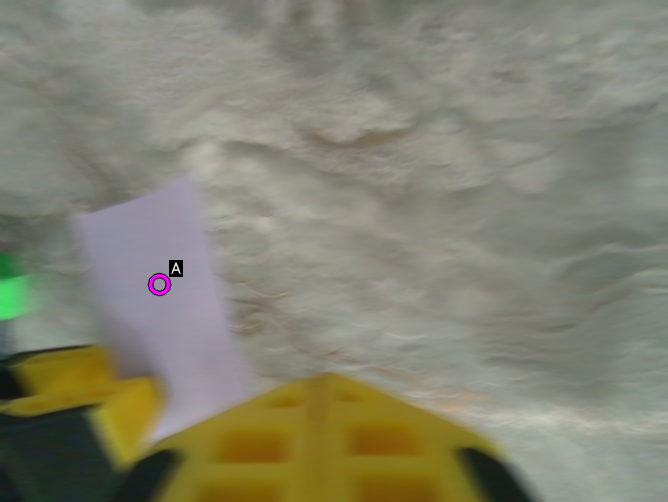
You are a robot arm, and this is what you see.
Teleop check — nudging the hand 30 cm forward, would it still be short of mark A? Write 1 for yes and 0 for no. 0
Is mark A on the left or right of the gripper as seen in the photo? Left.
